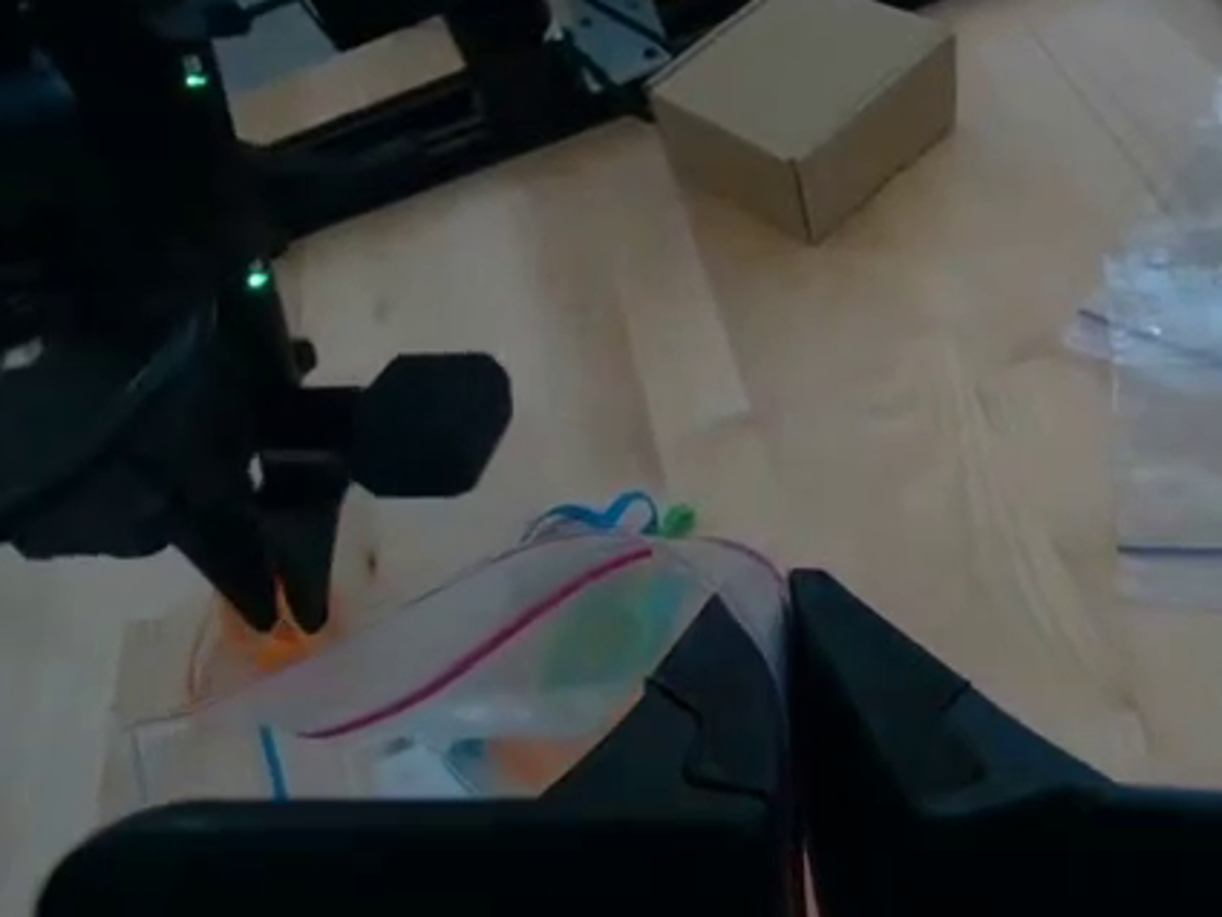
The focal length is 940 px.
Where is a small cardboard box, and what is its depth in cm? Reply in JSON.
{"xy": [805, 99], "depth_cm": 42.3}
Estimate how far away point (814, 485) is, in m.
0.37
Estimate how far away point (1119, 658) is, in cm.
30.7
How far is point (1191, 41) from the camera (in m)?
0.46
